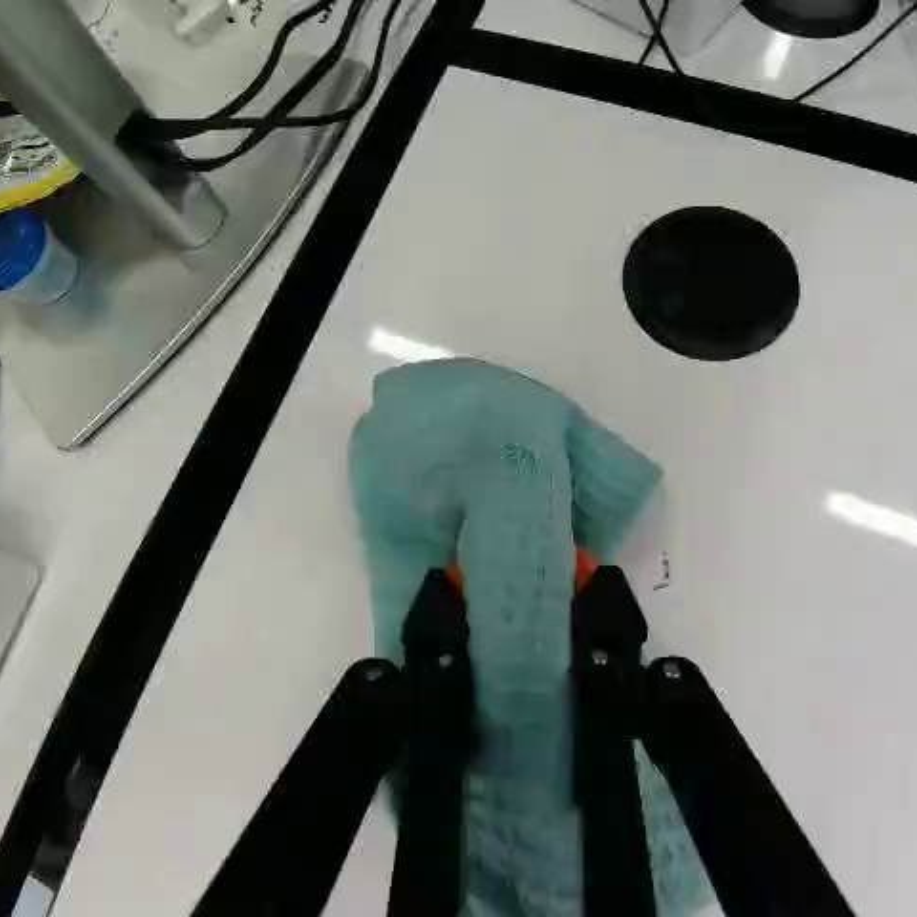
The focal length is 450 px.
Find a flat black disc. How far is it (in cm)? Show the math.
Location: (709, 285)
Endpoints: (623, 283), (799, 283)
Apparent size = 799 - 623 = 176 px
Actual size ≈ 9.0 cm
Depth = focal length · actual size / apparent size = 450 · 9.0 / 176 = 23.0 cm
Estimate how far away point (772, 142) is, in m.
0.252
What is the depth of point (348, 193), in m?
0.315
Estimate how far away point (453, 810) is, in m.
0.091
